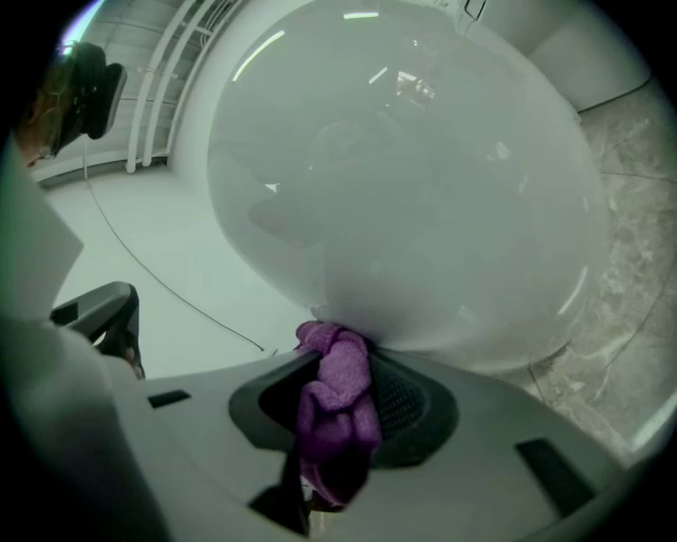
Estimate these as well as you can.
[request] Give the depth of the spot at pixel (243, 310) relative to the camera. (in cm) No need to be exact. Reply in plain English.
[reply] Along the camera's viewing axis, the spot at pixel (243, 310) is 60cm out.
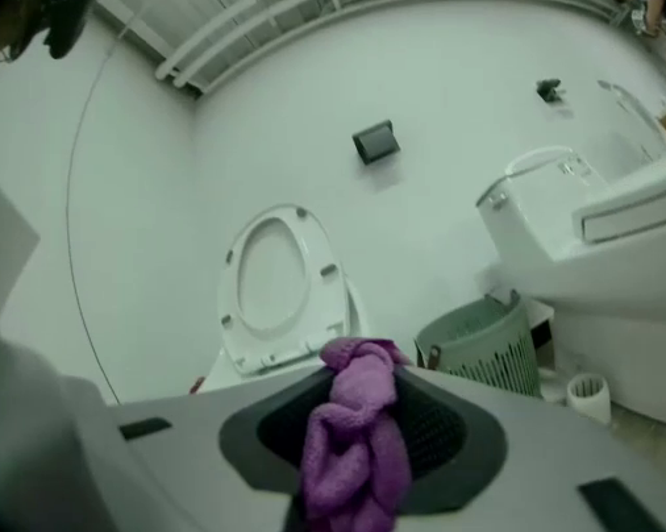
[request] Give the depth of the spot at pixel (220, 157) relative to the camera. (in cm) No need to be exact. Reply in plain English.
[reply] Along the camera's viewing axis, the spot at pixel (220, 157) is 115cm out.
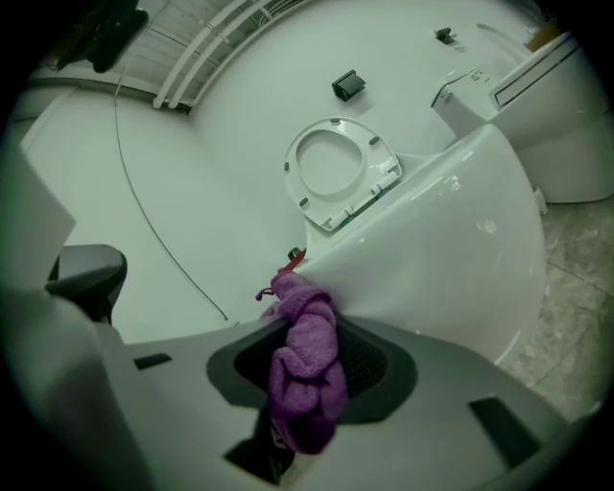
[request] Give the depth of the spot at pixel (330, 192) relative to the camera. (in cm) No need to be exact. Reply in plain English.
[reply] Along the camera's viewing axis, the spot at pixel (330, 192) is 46cm out.
